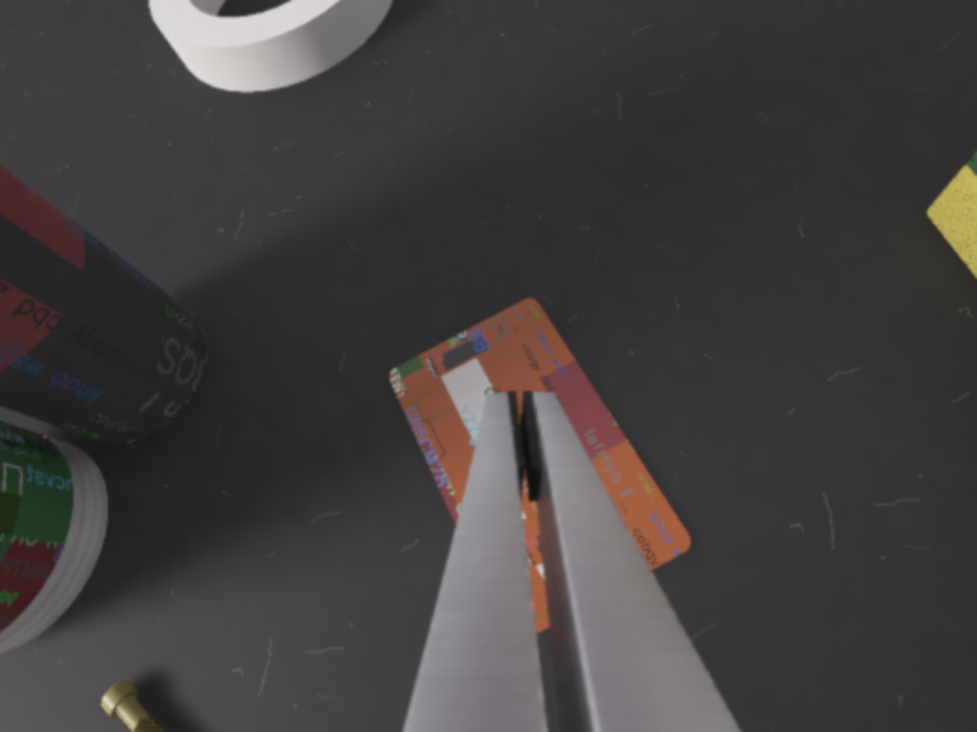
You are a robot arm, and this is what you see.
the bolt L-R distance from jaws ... Left by 0.094 m
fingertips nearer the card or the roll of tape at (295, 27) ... The card
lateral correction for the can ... Left
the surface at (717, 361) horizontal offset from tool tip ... Right by 0.066 m
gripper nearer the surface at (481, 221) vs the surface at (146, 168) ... The surface at (481, 221)
